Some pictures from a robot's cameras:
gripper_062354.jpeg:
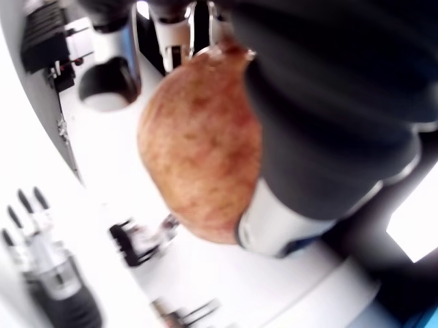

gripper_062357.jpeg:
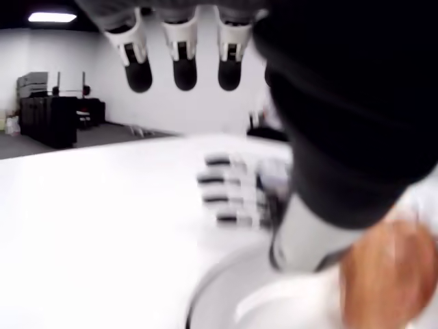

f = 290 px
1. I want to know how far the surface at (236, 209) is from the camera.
~30.0 centimetres
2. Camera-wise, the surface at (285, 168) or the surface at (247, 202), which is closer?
the surface at (285, 168)
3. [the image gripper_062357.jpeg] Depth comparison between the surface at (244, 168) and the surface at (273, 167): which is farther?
the surface at (244, 168)
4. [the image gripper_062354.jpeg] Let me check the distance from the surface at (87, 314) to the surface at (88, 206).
~83.4 centimetres
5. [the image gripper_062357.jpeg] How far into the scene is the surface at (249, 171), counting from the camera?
~28.5 centimetres
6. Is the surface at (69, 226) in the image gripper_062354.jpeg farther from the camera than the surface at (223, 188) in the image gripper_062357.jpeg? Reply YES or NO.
YES
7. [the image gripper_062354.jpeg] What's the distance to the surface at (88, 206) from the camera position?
~90.5 centimetres
